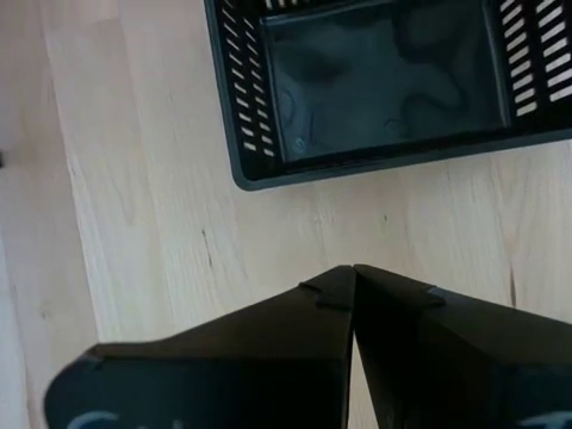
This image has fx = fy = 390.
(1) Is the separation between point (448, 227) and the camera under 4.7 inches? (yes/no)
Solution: No.
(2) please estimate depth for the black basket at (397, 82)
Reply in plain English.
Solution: Maybe 8.1 inches.
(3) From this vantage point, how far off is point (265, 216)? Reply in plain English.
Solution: 8.7 inches from the camera.
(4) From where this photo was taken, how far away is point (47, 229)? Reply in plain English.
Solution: About 9.4 inches.
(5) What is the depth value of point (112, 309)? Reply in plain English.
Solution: The camera is 9.2 inches from point (112, 309).
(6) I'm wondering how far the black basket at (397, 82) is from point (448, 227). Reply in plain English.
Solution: Straight line: 3.3 inches.
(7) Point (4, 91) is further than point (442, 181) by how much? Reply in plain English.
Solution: By about 1.5 inches.
